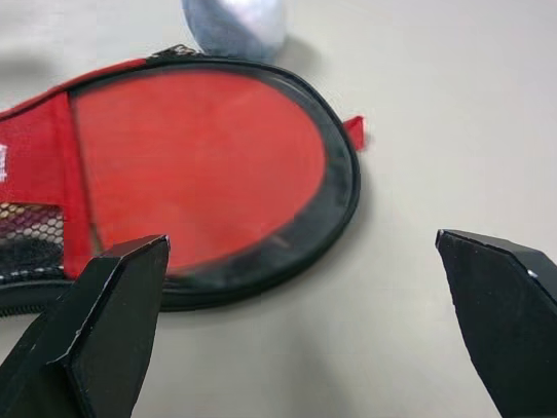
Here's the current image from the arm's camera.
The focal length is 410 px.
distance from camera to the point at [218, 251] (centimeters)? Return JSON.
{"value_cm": 18.3}

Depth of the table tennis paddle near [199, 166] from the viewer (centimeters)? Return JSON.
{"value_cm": 21.8}

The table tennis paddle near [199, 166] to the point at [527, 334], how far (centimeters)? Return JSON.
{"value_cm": 17.5}

